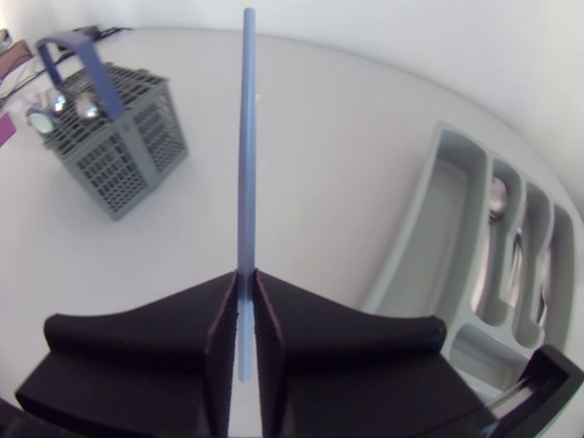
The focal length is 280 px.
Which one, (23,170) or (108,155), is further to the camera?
(23,170)

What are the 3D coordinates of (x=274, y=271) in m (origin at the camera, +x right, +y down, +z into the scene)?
(-0.017, 0.052, 0.270)

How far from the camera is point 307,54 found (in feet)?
1.716

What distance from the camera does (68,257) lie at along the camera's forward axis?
0.848ft

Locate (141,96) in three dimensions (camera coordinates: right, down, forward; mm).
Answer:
(-149, -125, 230)

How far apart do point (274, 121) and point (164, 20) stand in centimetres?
66.2

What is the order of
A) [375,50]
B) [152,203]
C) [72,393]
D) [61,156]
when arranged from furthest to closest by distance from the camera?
1. [375,50]
2. [152,203]
3. [61,156]
4. [72,393]

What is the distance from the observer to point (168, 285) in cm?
25.5

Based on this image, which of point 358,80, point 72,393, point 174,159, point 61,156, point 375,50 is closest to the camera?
point 72,393

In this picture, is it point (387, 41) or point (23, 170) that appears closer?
point (23, 170)

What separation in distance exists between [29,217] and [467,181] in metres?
0.654

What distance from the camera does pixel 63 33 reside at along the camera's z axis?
15.3 centimetres

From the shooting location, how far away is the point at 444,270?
0.273m

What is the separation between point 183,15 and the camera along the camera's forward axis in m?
0.614

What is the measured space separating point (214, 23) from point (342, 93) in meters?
0.473

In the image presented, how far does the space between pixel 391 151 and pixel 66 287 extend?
0.458m

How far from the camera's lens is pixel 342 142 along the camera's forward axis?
370mm

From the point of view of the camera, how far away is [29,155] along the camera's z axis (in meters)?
0.357

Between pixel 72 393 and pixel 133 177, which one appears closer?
pixel 72 393

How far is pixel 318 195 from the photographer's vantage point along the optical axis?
1.053 feet

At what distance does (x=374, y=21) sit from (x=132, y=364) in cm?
64.6

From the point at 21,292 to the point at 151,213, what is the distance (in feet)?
0.746

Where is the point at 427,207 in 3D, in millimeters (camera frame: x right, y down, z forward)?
(170, -12, 317)
